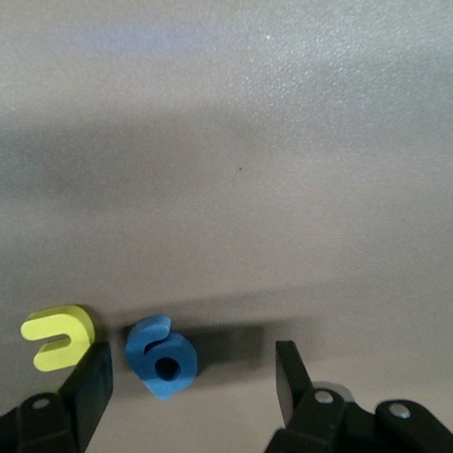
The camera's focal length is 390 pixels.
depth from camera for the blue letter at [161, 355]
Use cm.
The depth is 15.5 cm.
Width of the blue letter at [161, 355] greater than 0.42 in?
yes
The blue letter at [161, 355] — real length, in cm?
3.4 cm or so.
